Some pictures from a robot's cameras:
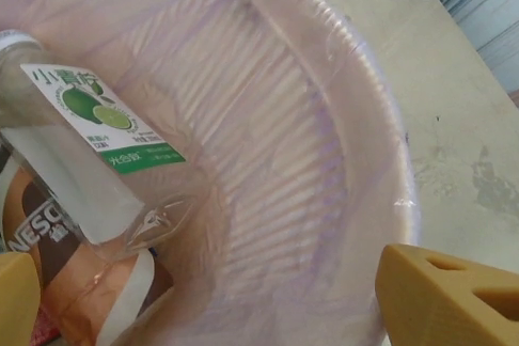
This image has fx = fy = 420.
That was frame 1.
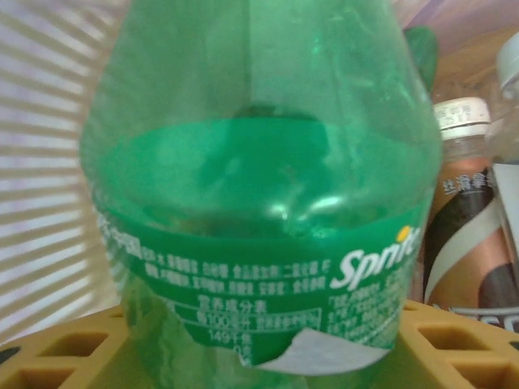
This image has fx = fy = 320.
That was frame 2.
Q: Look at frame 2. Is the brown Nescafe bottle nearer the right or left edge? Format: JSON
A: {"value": "right"}
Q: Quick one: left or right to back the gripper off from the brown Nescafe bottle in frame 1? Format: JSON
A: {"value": "right"}
